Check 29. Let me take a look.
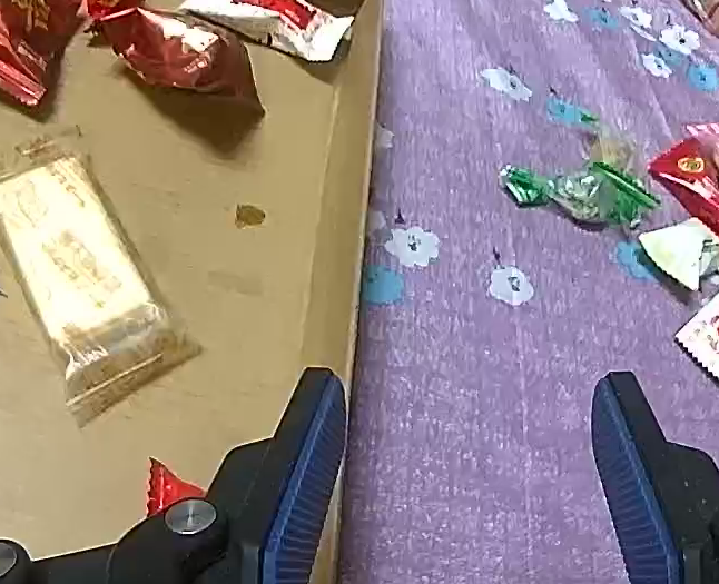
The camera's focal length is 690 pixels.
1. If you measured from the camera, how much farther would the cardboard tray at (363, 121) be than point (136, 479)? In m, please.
0.057 m.
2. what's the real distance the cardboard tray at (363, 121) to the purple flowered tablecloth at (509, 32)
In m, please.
0.166 m.
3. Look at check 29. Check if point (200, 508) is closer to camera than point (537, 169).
Yep.
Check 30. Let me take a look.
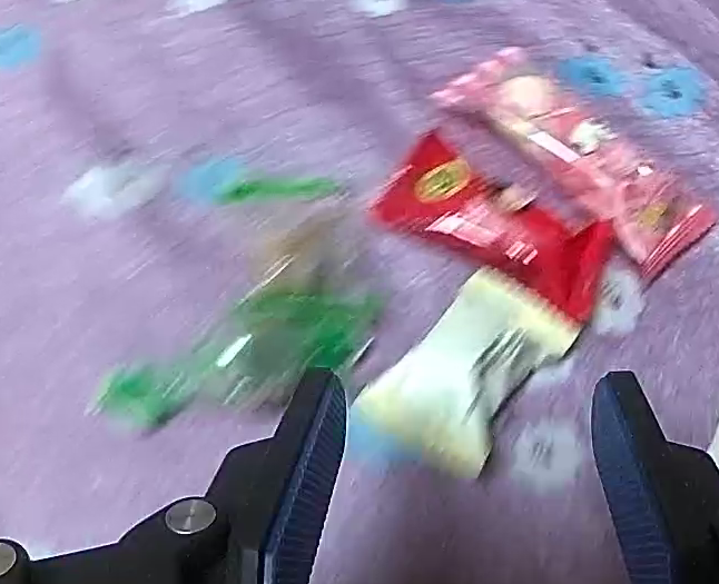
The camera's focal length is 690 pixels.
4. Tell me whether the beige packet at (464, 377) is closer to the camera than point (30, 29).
Yep.
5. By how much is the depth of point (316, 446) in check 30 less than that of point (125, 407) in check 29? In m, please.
0.088 m.
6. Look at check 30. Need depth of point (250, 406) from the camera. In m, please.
0.172 m.
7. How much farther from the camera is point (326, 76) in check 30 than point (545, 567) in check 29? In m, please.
0.034 m.
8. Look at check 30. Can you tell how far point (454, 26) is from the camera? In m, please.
0.250 m.
